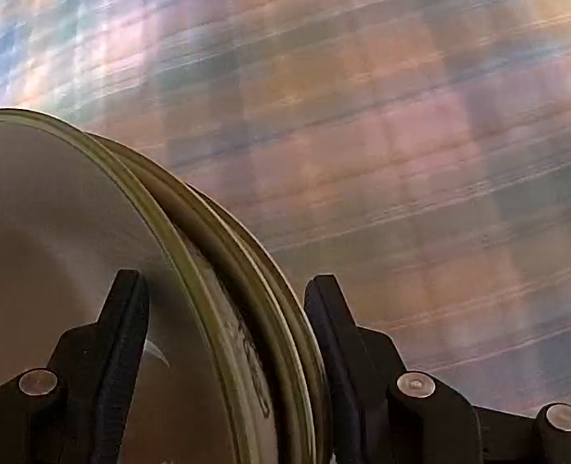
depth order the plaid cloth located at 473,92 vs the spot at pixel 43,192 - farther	the plaid cloth located at 473,92
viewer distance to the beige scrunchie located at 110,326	no beige scrunchie visible
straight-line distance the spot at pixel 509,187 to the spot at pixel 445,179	0.031 metres
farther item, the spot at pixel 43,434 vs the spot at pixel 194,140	the spot at pixel 194,140
